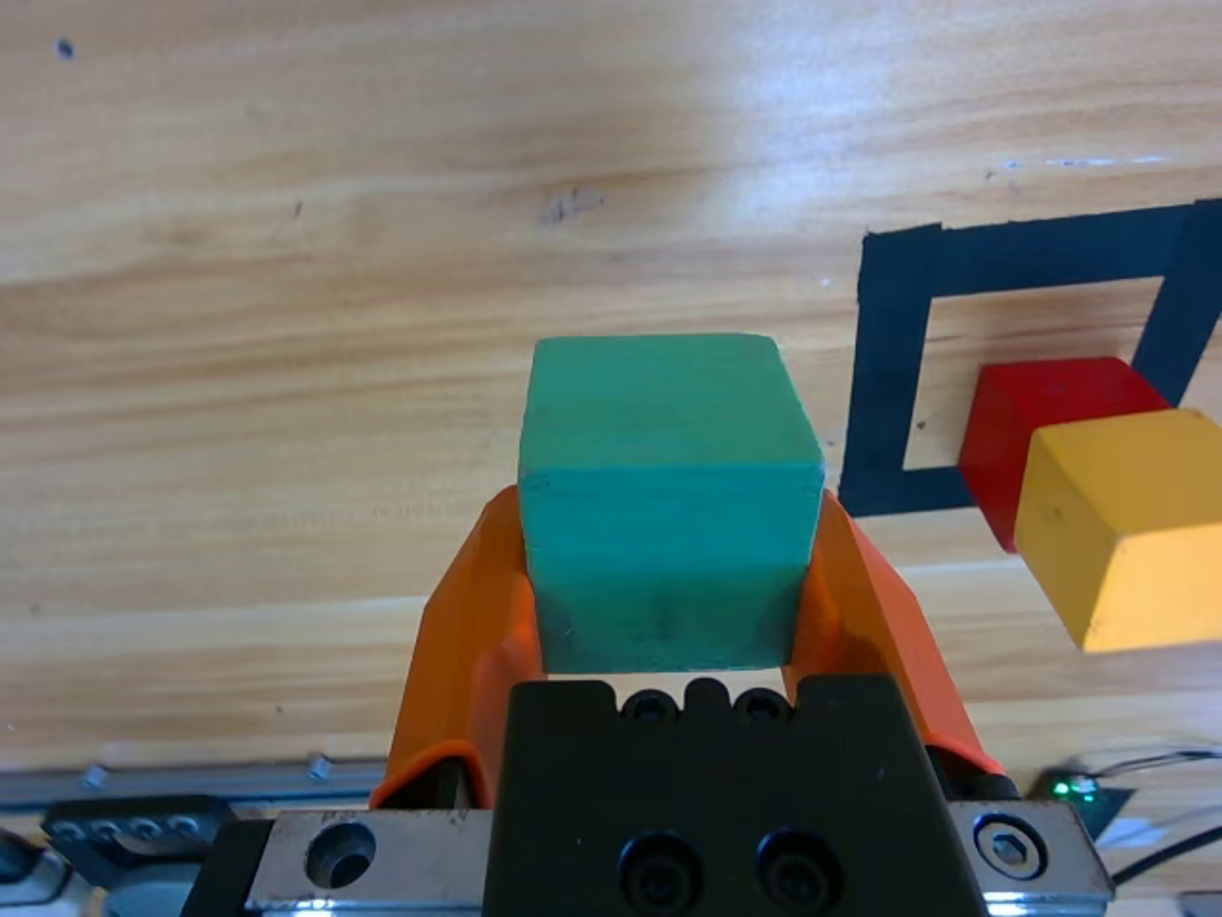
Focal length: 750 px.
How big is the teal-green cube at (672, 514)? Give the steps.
Actual size ≈ 5.4 cm
Opposite edges: (672, 335), (672, 671)
Size in the image = 671 - 335 = 336 px
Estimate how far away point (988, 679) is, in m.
0.32
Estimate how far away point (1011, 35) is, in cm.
16.8
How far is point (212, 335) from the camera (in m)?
0.22
